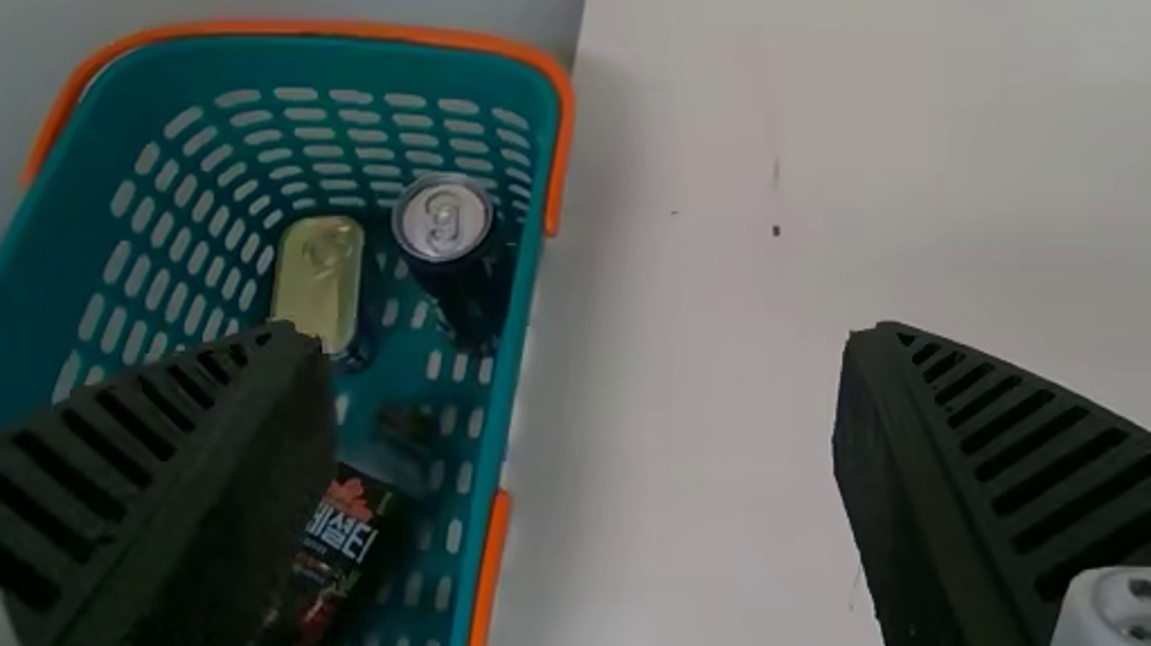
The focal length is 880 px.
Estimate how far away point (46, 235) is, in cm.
43.2
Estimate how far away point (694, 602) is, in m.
0.41
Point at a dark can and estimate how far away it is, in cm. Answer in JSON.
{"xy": [444, 219], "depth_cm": 47.8}
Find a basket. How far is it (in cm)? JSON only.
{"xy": [203, 136], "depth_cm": 53.6}
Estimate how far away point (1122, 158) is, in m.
0.51
